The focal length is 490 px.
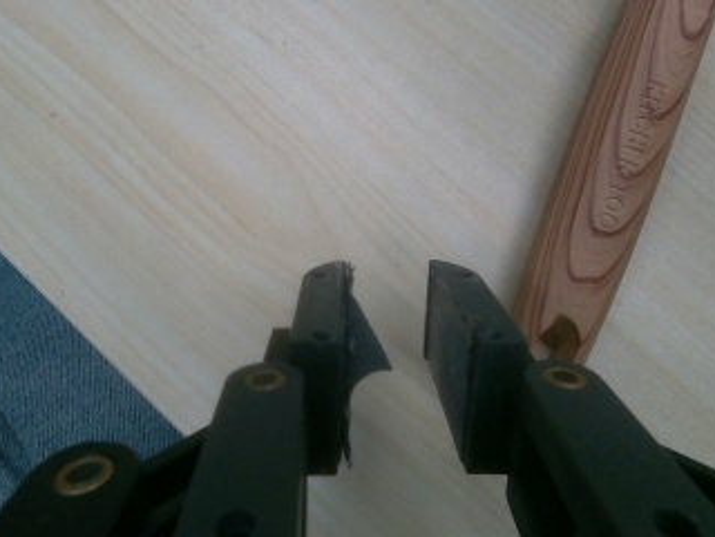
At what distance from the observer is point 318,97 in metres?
0.16

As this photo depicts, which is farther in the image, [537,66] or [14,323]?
[14,323]

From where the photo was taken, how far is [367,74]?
0.16 metres

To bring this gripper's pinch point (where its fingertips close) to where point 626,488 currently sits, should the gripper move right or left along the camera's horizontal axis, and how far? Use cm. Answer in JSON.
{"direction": "right", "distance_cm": 2.4}

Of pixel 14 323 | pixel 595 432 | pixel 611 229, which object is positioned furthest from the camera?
pixel 14 323

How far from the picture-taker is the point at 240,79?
159 mm

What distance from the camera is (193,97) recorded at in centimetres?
15.9

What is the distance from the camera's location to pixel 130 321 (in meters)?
0.16

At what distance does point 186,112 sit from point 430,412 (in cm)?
12.6

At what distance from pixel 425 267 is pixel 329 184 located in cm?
4.1

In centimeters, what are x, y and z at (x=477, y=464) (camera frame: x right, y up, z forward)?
(2.0, -3.3, 8.3)

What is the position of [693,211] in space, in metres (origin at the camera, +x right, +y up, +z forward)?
(0.109, 0.018, 0.159)

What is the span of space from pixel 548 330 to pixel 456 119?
7.1cm

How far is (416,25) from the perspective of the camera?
15.7cm

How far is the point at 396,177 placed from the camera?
157 mm

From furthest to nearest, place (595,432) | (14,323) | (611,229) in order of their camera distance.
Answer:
(14,323) → (611,229) → (595,432)

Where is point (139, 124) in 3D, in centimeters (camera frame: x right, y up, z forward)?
(-7.3, 4.8, 15.9)

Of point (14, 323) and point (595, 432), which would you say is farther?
point (14, 323)

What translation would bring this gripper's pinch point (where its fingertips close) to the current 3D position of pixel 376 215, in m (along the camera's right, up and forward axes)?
(0.001, 0.025, 0.044)

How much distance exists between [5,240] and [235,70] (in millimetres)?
97

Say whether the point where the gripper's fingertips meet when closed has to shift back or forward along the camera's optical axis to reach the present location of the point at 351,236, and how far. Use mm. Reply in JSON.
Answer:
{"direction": "forward", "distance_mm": 44}

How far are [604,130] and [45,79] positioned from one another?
179 mm

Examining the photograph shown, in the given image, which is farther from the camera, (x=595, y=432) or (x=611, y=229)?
(x=611, y=229)

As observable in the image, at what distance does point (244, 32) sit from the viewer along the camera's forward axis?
0.16 m

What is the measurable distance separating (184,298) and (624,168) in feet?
0.45

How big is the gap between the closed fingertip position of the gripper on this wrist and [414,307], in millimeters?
46

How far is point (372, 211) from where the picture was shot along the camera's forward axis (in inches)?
6.18
